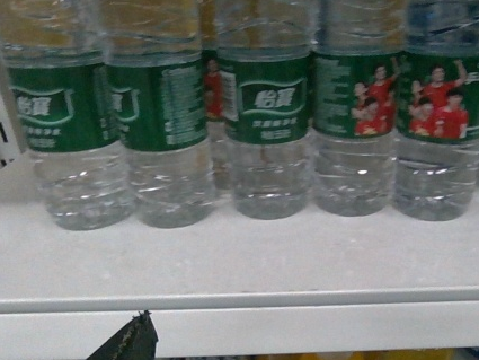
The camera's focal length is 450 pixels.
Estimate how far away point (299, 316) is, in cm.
26.2
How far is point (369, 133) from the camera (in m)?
0.31
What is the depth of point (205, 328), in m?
0.26
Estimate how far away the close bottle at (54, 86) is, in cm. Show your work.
Real span ≈ 5.7 cm
Edge pixels: (14, 95), (104, 76)
Apparent span = √((104 − 14)² + (95 − 76)²) = 92 px
Depth = focal length × real span / apparent span = 450 × 5.7 / 92 = 27.9 cm
